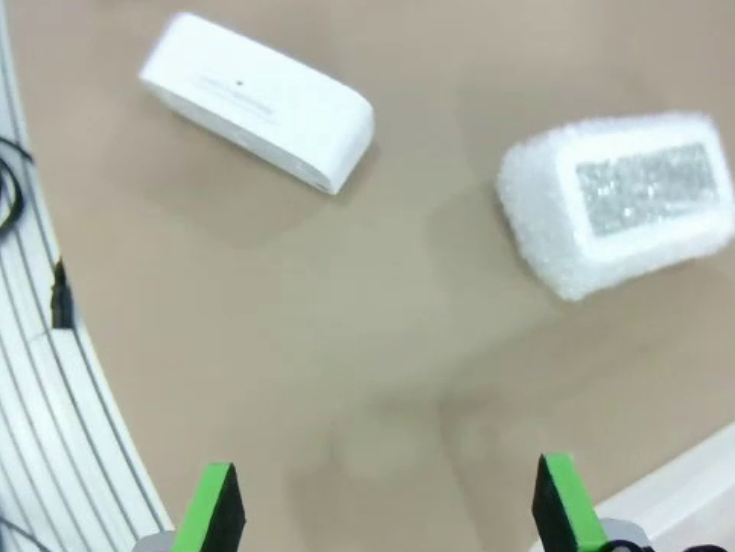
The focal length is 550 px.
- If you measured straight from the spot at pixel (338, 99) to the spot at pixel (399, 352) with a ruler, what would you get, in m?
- 0.156 m
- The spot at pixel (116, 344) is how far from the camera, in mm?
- 342 mm
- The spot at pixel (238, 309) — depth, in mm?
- 344 mm
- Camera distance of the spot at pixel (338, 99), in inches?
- 11.3 in
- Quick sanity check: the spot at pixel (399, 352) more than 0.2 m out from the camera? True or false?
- true
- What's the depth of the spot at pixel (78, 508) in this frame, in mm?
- 459 mm
